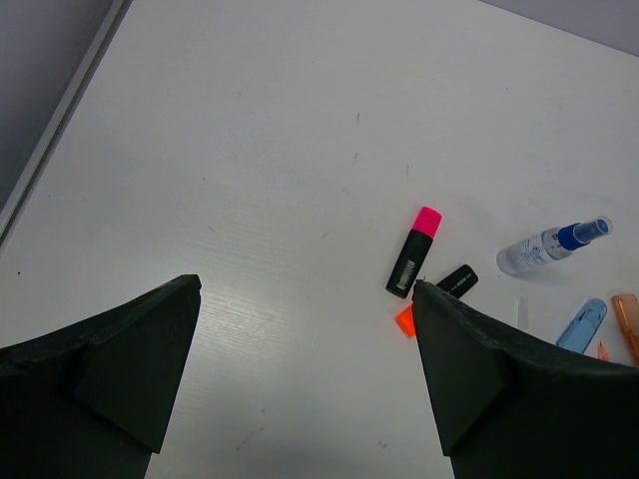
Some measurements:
distance from camera to pixel (110, 130): 41 cm
depth at pixel (637, 234): 50 cm
pixel (361, 387) depth value: 38 cm
pixel (251, 163) observed depth: 43 cm
nearer item, pixel (581, 156) vs pixel (61, 249): Pixel (61, 249)
